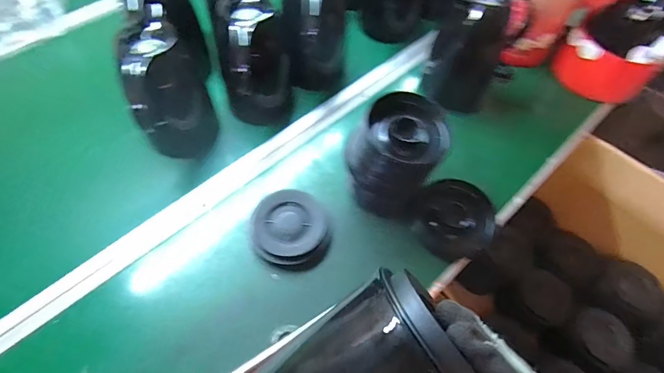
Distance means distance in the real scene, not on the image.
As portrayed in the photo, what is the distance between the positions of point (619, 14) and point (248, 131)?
2.419 ft

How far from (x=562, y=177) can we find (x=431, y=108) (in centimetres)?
58.7

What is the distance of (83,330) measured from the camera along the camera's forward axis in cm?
50.8

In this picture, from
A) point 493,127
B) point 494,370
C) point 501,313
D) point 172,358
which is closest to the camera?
point 494,370

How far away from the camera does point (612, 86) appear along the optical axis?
28.84 inches

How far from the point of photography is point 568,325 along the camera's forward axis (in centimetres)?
80.2

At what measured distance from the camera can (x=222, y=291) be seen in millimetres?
531

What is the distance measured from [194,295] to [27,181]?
1.255ft

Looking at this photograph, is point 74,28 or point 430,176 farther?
point 74,28

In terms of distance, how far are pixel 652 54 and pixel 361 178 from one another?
59.0 centimetres

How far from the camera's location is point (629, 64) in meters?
0.697

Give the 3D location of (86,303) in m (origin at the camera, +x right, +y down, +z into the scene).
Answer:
(-0.343, 0.163, 0.525)

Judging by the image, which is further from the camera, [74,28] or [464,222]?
[74,28]

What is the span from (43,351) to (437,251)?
56.7 centimetres

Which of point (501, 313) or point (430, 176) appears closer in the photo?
point (430, 176)

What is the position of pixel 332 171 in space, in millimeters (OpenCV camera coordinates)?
(0, -26, 653)

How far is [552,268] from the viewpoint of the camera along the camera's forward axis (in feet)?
2.702

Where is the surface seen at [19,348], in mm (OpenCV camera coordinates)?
(-411, 213, 493)

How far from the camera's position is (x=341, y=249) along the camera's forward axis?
61.6 centimetres

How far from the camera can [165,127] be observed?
593 millimetres

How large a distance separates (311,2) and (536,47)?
0.496m

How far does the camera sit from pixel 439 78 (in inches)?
27.46

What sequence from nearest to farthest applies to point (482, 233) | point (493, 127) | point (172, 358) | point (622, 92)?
point (172, 358), point (482, 233), point (493, 127), point (622, 92)
